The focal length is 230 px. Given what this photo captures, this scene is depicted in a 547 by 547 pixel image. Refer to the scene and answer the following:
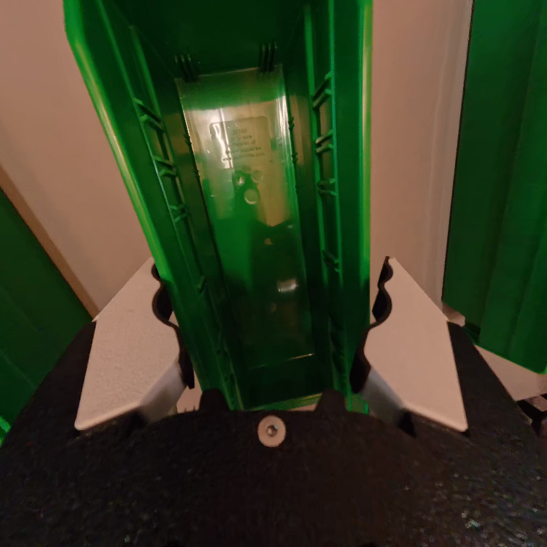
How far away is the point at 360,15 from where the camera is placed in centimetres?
8.2

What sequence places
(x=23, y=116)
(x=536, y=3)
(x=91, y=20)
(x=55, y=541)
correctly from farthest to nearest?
(x=23, y=116)
(x=536, y=3)
(x=91, y=20)
(x=55, y=541)

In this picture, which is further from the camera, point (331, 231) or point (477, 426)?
point (331, 231)

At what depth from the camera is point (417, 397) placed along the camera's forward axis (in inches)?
2.37

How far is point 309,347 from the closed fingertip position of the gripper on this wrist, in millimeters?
119

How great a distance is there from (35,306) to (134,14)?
0.188 m

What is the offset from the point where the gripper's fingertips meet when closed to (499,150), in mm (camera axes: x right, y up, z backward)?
(160, 72, -9)

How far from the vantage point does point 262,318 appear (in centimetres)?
21.1

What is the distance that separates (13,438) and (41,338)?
15.2cm

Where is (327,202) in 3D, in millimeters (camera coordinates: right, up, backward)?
(31, 40, -130)

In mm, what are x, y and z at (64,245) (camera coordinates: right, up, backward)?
(-174, 23, -191)

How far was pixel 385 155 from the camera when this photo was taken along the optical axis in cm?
19.6

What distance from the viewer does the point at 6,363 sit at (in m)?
0.135

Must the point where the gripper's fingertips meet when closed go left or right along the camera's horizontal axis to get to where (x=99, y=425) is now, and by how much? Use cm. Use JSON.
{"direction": "left", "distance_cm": 4.1}

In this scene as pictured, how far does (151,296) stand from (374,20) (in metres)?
0.235

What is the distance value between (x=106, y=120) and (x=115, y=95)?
12 millimetres

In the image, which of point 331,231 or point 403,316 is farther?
point 331,231

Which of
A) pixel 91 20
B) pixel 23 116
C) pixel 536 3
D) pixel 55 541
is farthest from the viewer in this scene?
pixel 23 116

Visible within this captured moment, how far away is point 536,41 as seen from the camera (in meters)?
0.129

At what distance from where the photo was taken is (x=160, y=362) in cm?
6.8

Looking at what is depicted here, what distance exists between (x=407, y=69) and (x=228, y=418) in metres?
0.252

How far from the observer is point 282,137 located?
0.163 m

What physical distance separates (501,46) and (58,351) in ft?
1.212

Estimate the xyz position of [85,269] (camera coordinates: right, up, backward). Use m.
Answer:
(-0.164, 0.004, -0.200)

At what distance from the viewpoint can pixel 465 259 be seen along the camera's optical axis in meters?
0.211

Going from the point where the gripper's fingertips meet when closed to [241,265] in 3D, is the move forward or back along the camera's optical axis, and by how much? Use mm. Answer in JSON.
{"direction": "forward", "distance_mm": 39}
